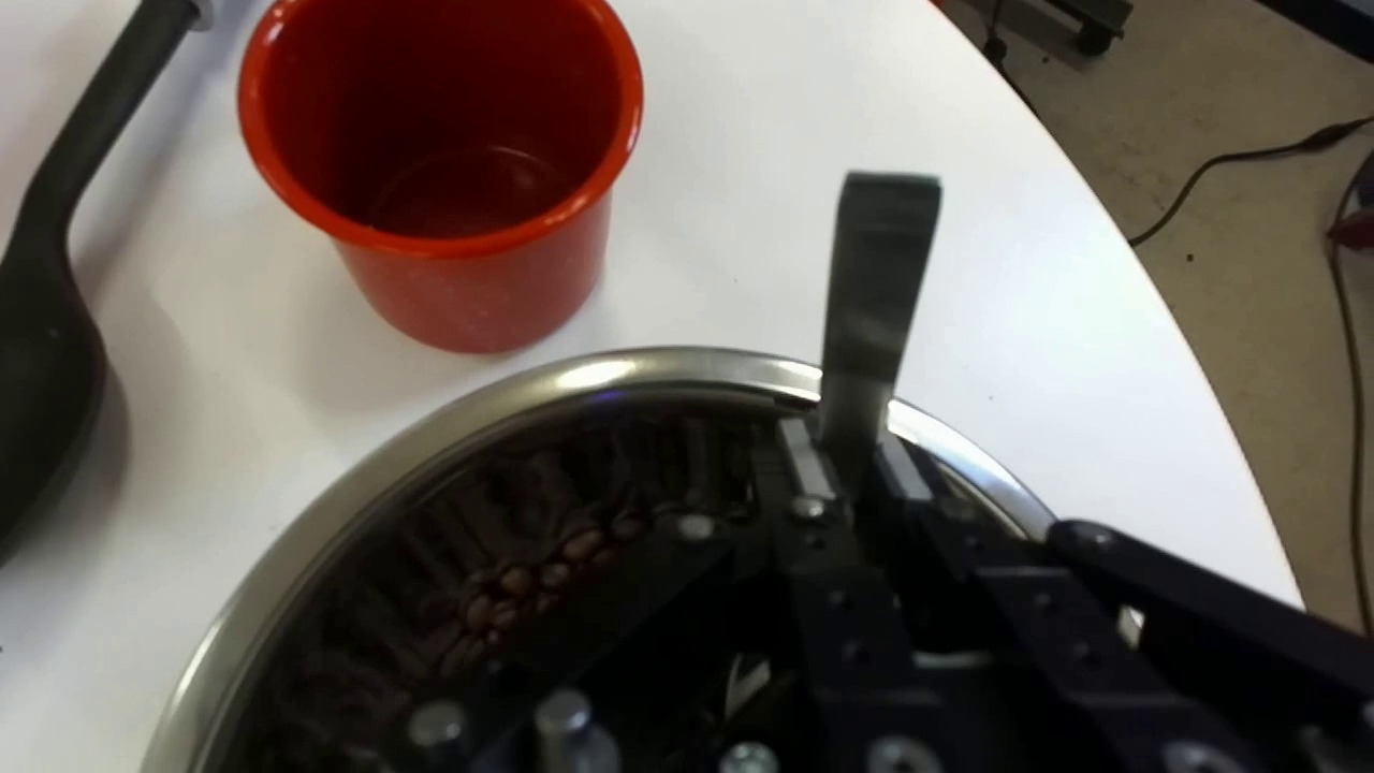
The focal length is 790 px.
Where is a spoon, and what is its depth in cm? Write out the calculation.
Pixel: (879, 290)
Edge pixels: (824, 328), (907, 340)
Size in the image = √((907 − 824)² + (340 − 328)²) = 84 px
True size ≈ 1.4 cm
Distance = focal length × true size ÷ size in the image = 790 × 1.4 ÷ 84 = 13.2 cm
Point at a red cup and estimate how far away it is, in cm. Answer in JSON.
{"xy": [482, 259], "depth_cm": 17.4}
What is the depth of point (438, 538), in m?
0.176
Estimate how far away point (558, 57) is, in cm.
21.7
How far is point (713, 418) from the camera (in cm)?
18.7
